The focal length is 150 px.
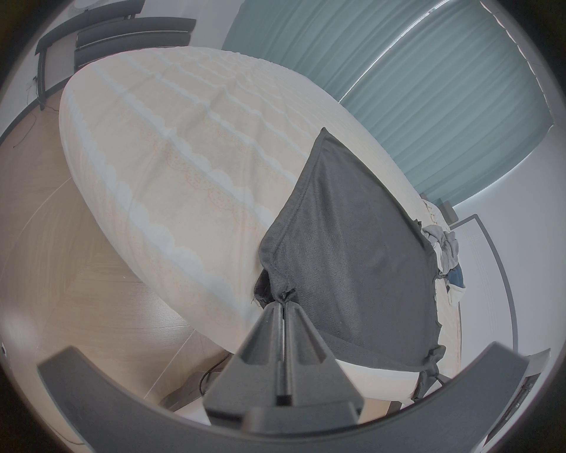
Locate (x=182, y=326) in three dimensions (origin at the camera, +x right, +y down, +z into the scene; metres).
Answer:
(-0.297, 0.295, 0.353)

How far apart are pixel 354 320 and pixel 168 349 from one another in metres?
0.505

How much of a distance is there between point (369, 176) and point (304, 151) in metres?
0.216

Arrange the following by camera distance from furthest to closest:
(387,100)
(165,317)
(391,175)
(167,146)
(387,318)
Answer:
(387,100) > (391,175) > (165,317) > (387,318) > (167,146)

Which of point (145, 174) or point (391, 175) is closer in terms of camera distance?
point (145, 174)

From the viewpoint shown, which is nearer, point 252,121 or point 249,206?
point 249,206

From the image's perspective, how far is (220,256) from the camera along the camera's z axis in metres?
0.112

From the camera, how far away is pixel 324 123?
0.390 meters

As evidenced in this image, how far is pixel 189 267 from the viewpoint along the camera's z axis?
3.93 inches

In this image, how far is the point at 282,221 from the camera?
5.97 inches

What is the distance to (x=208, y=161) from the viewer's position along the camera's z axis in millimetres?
139

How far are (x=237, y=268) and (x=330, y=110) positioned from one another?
0.731 meters

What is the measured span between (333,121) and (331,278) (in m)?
0.551

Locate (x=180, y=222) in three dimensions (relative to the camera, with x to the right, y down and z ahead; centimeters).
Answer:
(-7.9, -0.3, 10.5)

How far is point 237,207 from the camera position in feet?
0.442

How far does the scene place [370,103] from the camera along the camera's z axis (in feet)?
3.512

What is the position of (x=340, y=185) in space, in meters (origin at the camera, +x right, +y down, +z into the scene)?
(0.101, -0.072, 0.251)

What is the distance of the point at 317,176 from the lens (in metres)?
0.226

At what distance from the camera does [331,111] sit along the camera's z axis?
1.861ft

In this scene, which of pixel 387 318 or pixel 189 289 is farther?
pixel 387 318

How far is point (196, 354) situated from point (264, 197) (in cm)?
51.3

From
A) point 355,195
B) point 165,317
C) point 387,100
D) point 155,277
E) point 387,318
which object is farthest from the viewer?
point 387,100

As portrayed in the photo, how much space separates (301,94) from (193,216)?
60.7cm
